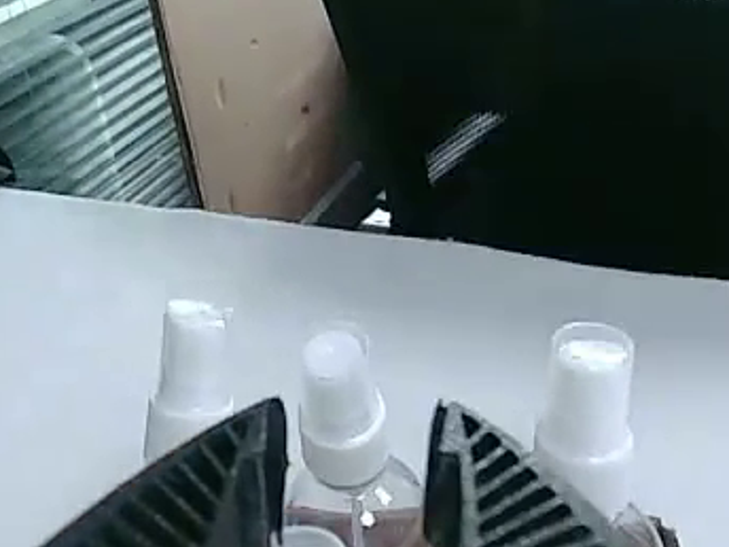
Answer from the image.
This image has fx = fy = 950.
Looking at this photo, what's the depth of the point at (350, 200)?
The camera is 64.6in from the point at (350, 200).

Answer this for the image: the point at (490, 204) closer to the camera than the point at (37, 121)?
yes

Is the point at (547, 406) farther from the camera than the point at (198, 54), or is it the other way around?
The point at (198, 54) is deeper.

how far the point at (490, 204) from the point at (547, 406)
I'd say 19.0in.

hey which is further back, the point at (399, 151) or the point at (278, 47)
The point at (278, 47), it's more distant.

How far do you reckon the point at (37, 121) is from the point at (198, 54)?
Looks like 9.3in.

